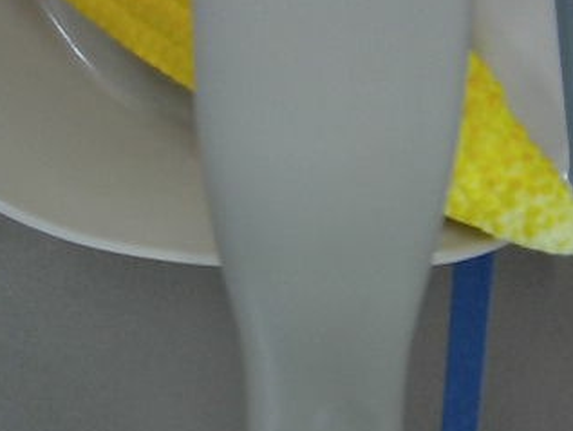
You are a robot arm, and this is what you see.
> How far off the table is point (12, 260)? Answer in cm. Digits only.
0.0
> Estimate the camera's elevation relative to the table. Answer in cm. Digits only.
20.0
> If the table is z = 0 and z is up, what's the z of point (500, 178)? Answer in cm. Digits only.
3.3
